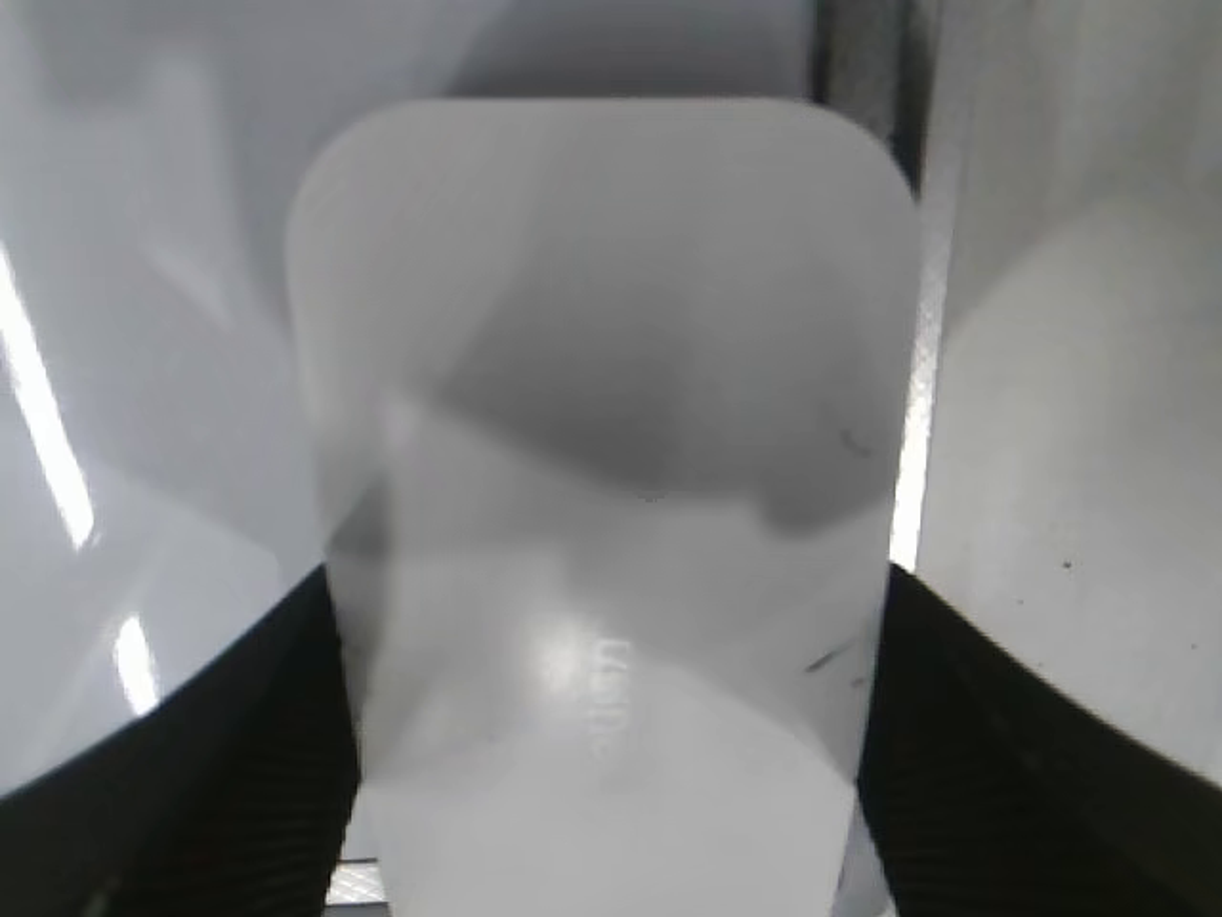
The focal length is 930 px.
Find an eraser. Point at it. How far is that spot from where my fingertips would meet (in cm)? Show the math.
Where the fingertips would meet: pixel (606, 620), depth ≈ 12.1 cm
Eraser: pixel (600, 497), depth ≈ 9.9 cm
Forward = object depth − fingertip depth = 9.9 − 12.1 = -2.2 cm
Right of the fingertips ≈ 0.0 cm
Down from the fingertips ≈ -1.8 cm
Straight-line distance = √(forward² + right² + down²) = √((-2.2)² + 0.0² + (-1.8)²) = 2.8 cm
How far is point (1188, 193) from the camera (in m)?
0.127
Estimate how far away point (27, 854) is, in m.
0.062
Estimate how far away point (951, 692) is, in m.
0.087
